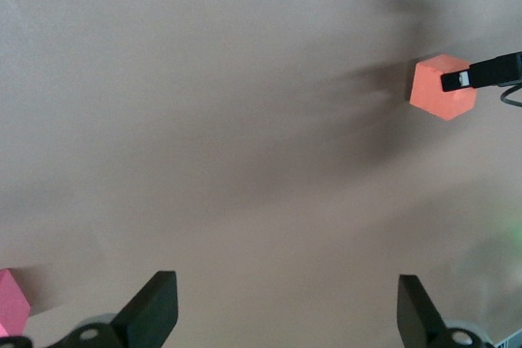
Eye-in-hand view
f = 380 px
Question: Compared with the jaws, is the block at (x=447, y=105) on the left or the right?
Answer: It's right for the block at (x=447, y=105).

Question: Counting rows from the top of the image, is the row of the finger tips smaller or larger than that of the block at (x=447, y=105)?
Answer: The row number is larger for the finger tips.

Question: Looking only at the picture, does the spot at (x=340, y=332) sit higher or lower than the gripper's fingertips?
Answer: In the picture, the spot at (x=340, y=332) appears lower than the gripper's fingertips.

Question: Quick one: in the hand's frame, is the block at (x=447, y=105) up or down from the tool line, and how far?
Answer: It's 9.6 cm up.

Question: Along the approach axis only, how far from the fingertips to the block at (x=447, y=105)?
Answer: 32.4 cm forward.

